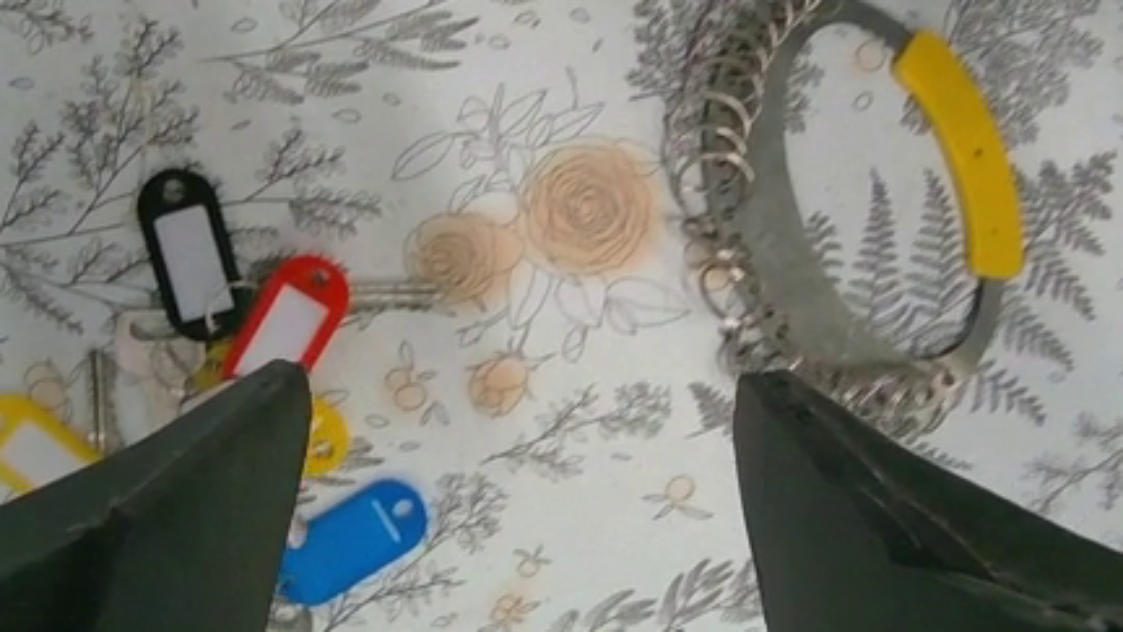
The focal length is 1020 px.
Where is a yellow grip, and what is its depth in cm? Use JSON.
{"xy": [960, 144], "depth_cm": 30.9}
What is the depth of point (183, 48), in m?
0.28
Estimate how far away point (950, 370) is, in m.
0.32
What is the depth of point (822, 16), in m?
0.30
